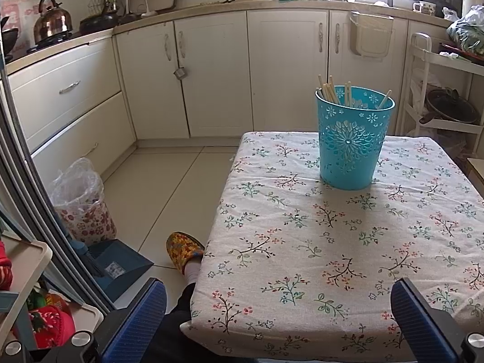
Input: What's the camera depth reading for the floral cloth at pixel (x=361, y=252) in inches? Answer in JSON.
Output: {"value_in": 14.7}
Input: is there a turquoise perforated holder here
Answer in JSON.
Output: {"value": true}
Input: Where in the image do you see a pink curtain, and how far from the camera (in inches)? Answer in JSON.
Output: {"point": null, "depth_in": null}
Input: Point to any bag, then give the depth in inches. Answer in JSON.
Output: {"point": [82, 207], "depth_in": 31.2}
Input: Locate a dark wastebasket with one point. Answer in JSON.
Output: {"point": null}
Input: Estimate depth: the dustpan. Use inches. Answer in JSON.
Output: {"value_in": 34.3}
